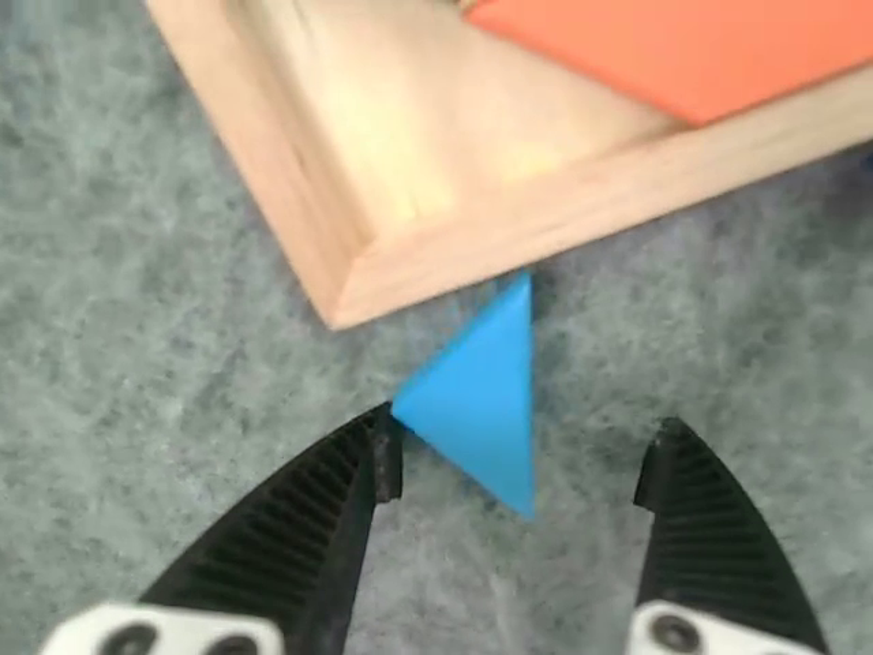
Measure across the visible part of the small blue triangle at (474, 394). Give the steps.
True span ≈ 2.6 cm
Edge pixels: (396, 395), (531, 394)
Span in pixels = √((531 − 396)² + (395 − 394)²) = 135 px
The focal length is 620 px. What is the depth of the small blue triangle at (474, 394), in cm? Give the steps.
Distance = focal length × true span / span in pixels = 620 × 2.6 / 135 = 11.9 cm
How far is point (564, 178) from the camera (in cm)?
10.1
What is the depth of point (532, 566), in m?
0.15
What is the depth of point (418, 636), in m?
0.16
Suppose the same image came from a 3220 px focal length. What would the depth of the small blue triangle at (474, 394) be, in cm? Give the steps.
Distance = focal length × true span / span in pixels = 3220 × 2.6 / 135 = 62.0 cm
